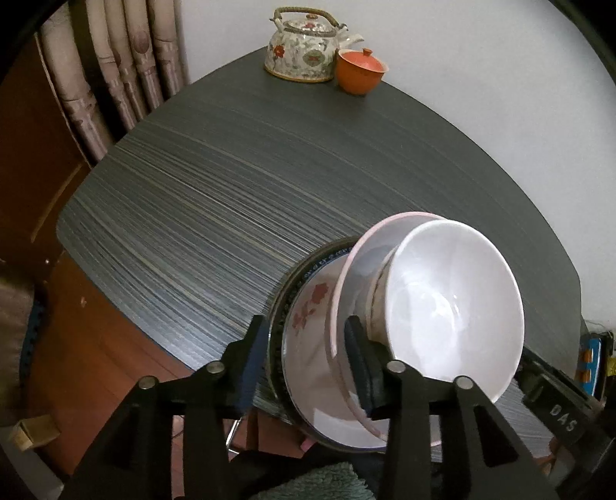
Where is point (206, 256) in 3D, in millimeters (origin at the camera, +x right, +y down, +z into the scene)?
(-95, -4, 211)

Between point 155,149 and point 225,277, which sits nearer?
point 225,277

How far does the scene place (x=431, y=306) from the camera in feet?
0.49

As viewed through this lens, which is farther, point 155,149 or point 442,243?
point 155,149

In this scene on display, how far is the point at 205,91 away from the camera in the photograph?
284mm

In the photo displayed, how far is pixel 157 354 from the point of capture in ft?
2.07

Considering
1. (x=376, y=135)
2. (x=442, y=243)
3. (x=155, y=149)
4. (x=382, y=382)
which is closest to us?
(x=382, y=382)

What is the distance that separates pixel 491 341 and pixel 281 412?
18.2 centimetres

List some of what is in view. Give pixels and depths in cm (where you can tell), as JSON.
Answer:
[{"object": "pink-rimmed plate", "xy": [349, 269]}, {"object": "white bowl", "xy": [454, 304], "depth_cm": 14.9}, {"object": "dark table", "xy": [239, 185], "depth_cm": 24.1}, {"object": "floral teapot", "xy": [304, 50]}, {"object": "orange lidded cup", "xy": [360, 71], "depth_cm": 27.9}, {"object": "flowered plate", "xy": [308, 308]}]

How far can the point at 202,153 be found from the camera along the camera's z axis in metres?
0.24

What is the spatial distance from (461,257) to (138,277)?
0.28m

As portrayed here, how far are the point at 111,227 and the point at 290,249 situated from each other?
0.21m

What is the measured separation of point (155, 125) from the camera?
24.9 centimetres

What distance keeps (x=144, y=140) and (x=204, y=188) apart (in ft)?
0.47

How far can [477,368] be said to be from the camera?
0.13 meters

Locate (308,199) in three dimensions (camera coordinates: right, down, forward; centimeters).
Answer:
(0.1, -6.5, 25.0)

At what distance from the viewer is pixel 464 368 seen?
13.2cm

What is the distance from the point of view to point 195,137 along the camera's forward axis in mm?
252
